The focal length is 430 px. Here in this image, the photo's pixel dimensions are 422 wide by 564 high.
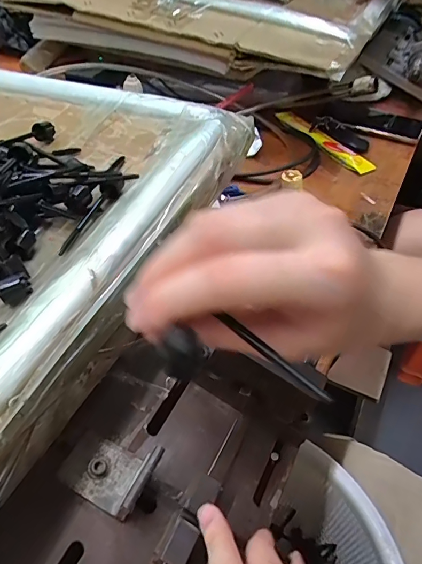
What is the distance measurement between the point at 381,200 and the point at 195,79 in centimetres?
37.8

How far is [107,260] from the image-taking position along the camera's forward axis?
0.259 metres

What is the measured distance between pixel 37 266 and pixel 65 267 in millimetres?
29

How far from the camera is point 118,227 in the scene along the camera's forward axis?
278mm

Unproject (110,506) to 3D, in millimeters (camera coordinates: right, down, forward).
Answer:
(-60, 134, 257)

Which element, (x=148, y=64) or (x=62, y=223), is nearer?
(x=62, y=223)

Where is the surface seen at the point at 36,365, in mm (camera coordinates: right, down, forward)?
(-87, 42, 214)

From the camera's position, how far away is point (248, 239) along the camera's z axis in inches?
6.09

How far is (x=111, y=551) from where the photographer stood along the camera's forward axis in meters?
0.247

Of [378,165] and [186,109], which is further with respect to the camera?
[378,165]

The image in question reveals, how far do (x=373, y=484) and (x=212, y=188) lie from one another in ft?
1.268

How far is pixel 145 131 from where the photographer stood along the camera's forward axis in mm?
396

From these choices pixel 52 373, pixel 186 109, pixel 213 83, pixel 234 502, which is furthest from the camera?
pixel 213 83

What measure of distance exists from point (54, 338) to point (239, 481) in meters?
0.163

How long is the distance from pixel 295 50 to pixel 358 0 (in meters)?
0.217

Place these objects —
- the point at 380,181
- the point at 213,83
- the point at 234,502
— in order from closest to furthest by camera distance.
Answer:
the point at 234,502 → the point at 380,181 → the point at 213,83

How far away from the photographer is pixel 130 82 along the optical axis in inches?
26.49

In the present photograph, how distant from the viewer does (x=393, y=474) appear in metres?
0.511

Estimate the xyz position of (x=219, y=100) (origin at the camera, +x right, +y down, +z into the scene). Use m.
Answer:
(0.014, -0.301, 0.710)

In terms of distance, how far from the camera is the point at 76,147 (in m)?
0.373

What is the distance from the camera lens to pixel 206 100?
2.394 ft

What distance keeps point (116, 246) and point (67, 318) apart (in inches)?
2.29

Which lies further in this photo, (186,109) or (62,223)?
(186,109)
